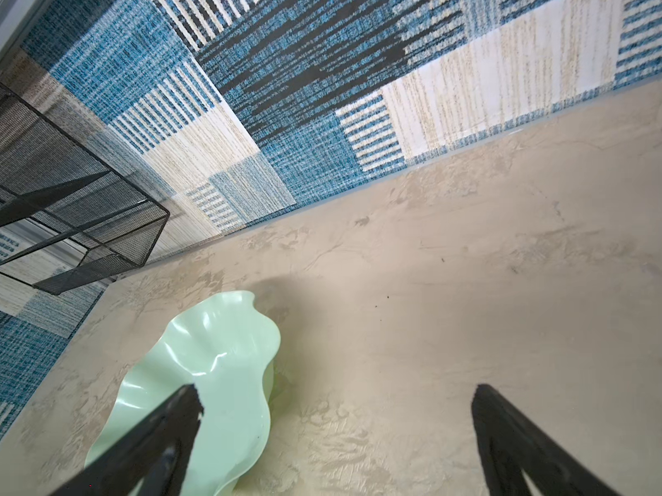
Is a bowl in the frame? Return a boolean.

true

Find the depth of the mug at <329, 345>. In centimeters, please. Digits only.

not in this picture

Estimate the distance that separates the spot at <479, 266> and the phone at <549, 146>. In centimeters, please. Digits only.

not in the image

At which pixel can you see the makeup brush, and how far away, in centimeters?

not in view

